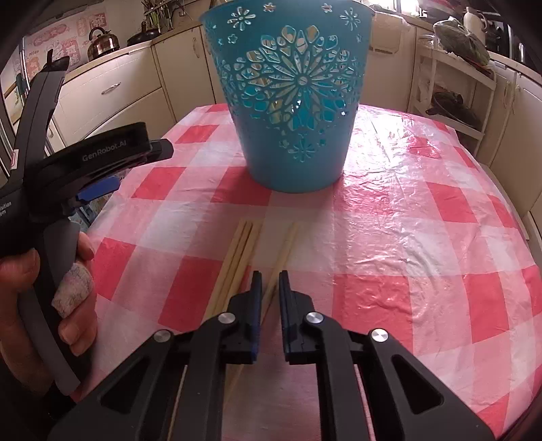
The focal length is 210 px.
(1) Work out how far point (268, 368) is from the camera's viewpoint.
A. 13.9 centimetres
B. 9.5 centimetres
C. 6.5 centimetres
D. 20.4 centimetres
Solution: B.
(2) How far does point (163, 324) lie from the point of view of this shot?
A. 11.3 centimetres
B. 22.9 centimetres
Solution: A.
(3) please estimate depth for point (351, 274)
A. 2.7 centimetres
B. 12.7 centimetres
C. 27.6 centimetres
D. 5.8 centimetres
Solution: B.
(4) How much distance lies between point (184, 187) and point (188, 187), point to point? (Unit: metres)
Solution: 0.006 metres.
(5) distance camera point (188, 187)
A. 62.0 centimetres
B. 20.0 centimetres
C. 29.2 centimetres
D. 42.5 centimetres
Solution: B.
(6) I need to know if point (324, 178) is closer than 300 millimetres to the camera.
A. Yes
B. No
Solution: A.
